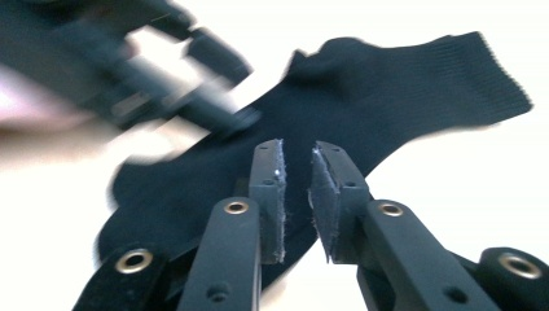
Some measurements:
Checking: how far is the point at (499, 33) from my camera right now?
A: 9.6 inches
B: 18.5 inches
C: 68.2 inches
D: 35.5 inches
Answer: A
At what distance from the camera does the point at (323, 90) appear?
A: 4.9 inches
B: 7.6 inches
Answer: B
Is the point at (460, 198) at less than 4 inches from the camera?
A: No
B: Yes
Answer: A
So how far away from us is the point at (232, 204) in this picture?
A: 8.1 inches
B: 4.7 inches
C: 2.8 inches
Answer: C
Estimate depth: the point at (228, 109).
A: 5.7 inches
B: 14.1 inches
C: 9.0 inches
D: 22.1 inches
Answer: A
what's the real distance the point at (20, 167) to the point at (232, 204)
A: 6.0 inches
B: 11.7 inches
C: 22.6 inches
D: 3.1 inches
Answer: A
